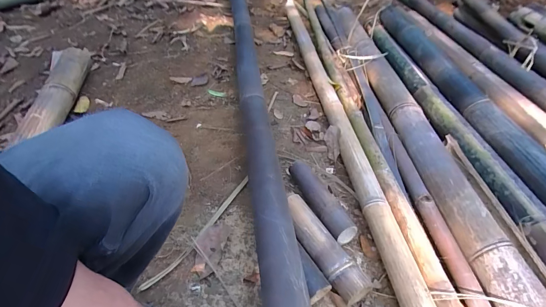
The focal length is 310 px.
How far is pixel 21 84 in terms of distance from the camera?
42.36 inches

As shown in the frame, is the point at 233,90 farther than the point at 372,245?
Yes

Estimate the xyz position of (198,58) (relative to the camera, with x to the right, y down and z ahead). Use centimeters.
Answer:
(-31.0, -39.6, 128.5)

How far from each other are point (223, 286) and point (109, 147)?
443 mm

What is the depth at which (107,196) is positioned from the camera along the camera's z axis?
0.266 m

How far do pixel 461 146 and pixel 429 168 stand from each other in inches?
5.86

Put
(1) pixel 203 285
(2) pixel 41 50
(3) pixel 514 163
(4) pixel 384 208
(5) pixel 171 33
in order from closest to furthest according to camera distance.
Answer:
(1) pixel 203 285, (4) pixel 384 208, (3) pixel 514 163, (2) pixel 41 50, (5) pixel 171 33

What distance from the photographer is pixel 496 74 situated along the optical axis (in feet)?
3.634

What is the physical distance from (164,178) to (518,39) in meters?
1.456

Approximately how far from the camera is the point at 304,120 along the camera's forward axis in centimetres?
101.9

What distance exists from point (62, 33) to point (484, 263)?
1756 mm

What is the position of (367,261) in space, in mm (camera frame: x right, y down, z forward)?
(211, 241, 687)

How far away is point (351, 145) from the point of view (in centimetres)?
84.3

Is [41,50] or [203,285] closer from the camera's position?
[203,285]

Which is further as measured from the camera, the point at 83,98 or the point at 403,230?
the point at 83,98

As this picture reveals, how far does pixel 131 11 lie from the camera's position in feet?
5.307

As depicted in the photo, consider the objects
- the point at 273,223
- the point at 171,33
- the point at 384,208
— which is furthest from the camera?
the point at 171,33

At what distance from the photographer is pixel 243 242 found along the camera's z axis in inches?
26.81

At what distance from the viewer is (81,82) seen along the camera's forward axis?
1.055m

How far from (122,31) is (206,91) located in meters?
0.645

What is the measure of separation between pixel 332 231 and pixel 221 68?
0.828 metres

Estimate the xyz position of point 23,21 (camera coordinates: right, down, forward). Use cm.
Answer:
(-114.2, -60.2, 140.5)

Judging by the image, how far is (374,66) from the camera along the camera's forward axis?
1.141m
